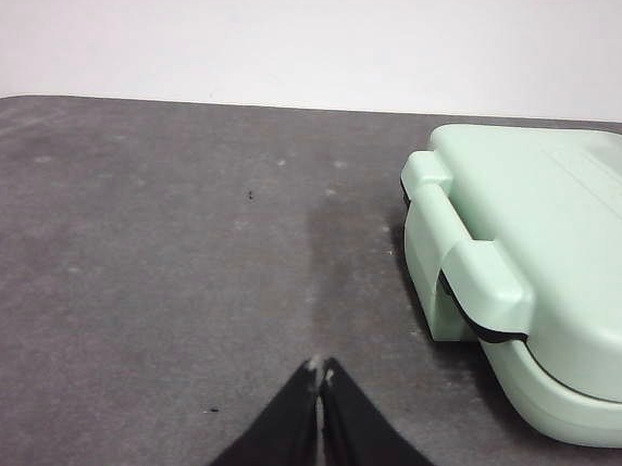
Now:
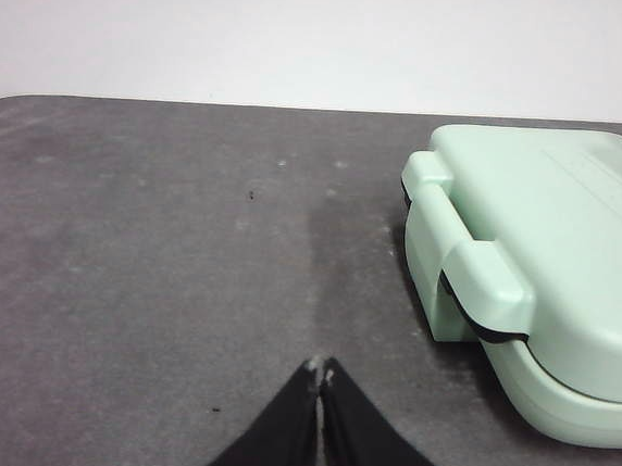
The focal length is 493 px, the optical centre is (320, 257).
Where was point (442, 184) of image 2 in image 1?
[441, 183]
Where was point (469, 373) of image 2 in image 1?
[468, 372]
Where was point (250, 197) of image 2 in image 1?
[249, 197]
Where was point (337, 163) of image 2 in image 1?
[337, 163]
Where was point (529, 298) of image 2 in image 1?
[528, 297]
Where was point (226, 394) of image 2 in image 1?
[225, 395]
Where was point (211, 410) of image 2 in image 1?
[209, 410]
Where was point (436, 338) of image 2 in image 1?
[435, 338]
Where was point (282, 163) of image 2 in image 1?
[281, 163]
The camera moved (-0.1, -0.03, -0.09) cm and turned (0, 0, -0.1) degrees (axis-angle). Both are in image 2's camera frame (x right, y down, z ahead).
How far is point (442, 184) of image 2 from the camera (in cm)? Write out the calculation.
In image 1: (441, 183)
Lens distortion: small
With the camera's turn undone = (441, 183) rotated by (0, 0, 0.1) degrees = (441, 183)
Shift in x = 441 - 442 = -1 px, too small to triangulate
Estimated depth ≈ 32.2 cm
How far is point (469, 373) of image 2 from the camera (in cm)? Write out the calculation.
In image 1: (468, 372)
Lens distortion: small
With the camera's turn undone = (468, 372) rotated by (0, 0, 0.1) degrees = (468, 372)
Shift in x = 468 - 469 = -1 px, too small to triangulate
Estimated depth ≈ 28.5 cm
